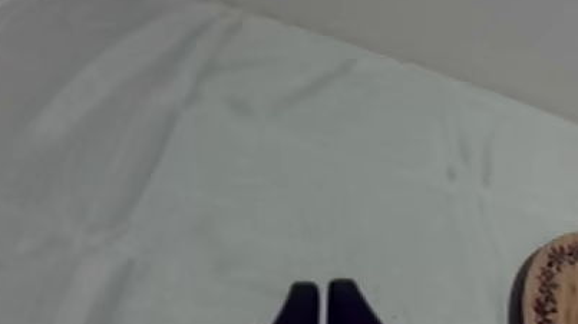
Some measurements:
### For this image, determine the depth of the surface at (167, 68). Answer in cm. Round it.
52 cm

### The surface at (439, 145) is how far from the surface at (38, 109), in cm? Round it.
38 cm

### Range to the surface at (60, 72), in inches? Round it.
19 in

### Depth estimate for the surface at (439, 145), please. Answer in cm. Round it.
54 cm

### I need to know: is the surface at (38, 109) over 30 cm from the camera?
yes

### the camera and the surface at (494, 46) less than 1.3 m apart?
yes

